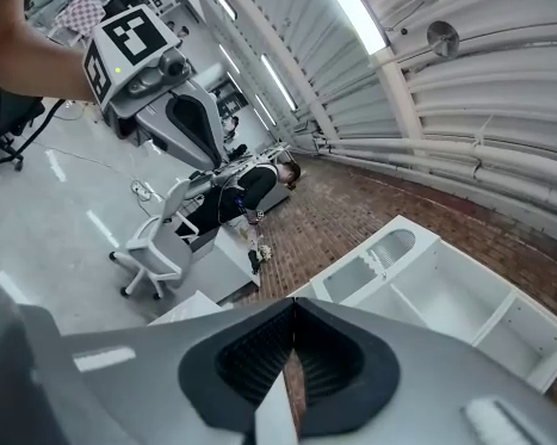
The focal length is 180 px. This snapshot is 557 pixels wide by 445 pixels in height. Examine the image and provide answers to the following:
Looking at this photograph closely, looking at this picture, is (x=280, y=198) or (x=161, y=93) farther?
(x=280, y=198)

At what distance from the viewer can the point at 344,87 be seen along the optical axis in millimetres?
1928

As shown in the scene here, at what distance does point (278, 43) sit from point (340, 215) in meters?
3.101

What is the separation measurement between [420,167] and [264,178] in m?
1.441

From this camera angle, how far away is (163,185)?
248.3 centimetres

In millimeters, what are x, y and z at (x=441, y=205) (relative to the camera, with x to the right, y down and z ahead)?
(1230, -112, 1047)

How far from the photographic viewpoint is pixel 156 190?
89.22 inches

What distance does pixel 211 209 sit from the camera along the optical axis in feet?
5.686

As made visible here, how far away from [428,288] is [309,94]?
329.8 cm

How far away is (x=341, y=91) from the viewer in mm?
2040

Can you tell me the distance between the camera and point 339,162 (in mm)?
2908

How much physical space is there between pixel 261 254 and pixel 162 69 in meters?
1.935

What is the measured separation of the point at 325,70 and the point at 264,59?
4.167 feet

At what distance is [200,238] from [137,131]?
179.0cm

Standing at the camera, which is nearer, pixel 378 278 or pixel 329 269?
pixel 378 278

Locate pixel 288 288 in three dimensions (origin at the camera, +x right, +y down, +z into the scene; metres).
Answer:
(0.074, 0.555, 1.485)

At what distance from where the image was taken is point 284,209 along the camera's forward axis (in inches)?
108.80

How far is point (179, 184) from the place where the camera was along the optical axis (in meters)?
1.100

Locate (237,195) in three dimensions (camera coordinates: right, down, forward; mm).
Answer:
(-382, -254, 1673)

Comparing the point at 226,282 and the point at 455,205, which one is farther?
the point at 226,282

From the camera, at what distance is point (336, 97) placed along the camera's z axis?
227.6 centimetres

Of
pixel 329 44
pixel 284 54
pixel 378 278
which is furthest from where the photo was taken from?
pixel 284 54

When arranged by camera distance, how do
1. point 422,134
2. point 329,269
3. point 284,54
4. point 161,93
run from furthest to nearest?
point 284,54
point 422,134
point 329,269
point 161,93
